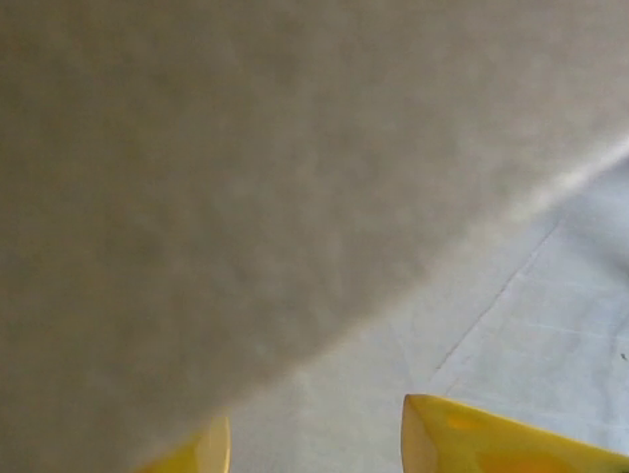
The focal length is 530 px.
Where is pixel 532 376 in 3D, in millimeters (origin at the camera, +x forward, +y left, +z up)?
(192, -79, -51)

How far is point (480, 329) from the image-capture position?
0.195 m

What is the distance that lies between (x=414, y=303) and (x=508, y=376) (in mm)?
42

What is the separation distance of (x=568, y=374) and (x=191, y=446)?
169 millimetres

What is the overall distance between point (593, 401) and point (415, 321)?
73 mm

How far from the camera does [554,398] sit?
7.49 inches

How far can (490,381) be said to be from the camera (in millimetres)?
186

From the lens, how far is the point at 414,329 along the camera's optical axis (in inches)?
7.40

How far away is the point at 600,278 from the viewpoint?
0.729 feet

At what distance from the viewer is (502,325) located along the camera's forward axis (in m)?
0.198

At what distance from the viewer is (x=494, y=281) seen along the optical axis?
207mm

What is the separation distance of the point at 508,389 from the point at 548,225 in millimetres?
79

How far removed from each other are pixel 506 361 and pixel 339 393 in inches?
2.59

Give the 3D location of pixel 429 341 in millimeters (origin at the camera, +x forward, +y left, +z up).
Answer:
(187, -41, -37)

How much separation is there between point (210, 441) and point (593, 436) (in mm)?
163

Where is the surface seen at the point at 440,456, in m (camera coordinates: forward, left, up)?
(0.070, -0.017, -0.029)

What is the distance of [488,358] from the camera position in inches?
7.50

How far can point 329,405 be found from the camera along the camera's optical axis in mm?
168
